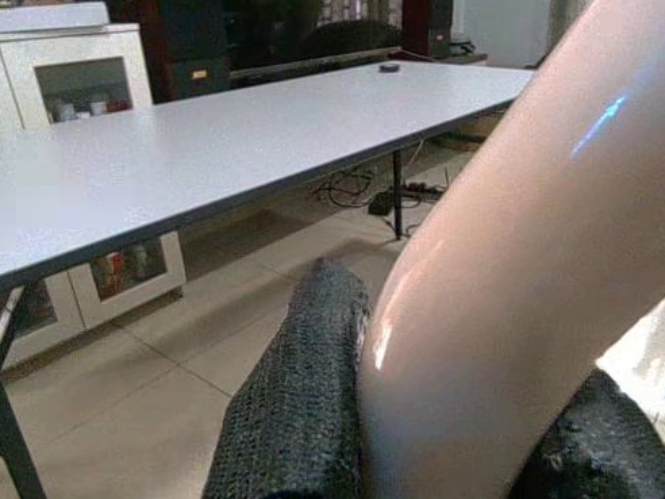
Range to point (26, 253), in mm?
roughly 567 mm
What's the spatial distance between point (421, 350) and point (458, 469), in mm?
roughly 14 mm
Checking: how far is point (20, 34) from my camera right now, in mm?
roughly 1176 mm
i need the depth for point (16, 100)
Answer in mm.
roughly 1210 mm
